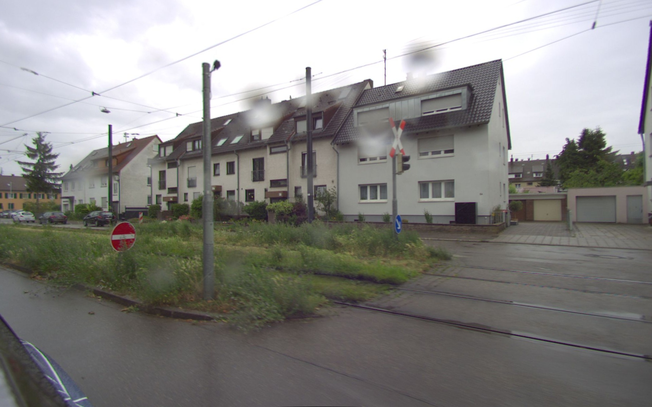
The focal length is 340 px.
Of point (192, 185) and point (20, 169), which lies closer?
point (192, 185)

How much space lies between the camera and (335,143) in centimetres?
2512

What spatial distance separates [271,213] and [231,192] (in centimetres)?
881

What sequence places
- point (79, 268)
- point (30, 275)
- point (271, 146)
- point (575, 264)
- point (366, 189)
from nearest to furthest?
point (79, 268), point (30, 275), point (575, 264), point (366, 189), point (271, 146)

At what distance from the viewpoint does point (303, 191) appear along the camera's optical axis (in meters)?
27.7

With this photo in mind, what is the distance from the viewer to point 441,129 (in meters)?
20.6

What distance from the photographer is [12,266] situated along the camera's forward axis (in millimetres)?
8585

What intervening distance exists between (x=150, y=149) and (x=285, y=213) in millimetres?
33084

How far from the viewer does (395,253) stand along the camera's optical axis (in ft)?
33.4

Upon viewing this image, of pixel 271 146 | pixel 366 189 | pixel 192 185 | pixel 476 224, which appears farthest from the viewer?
pixel 192 185

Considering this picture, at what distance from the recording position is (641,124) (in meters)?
23.0

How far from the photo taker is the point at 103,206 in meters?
48.6

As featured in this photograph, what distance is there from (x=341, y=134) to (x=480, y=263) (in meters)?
18.4

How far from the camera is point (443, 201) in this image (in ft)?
70.0

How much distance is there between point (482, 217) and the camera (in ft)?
65.7

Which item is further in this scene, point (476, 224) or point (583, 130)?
point (583, 130)

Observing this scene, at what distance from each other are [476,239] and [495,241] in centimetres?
95

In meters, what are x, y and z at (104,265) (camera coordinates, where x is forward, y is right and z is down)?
(6.56, -4.18, 1.18)

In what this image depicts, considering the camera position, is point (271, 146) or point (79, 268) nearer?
point (79, 268)

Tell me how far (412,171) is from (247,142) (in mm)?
16857

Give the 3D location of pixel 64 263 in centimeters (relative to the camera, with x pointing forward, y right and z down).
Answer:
(761, -576, 134)

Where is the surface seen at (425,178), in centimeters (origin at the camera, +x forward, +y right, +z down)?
(2194, 676, -150)

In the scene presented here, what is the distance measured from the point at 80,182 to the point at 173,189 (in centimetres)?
2644
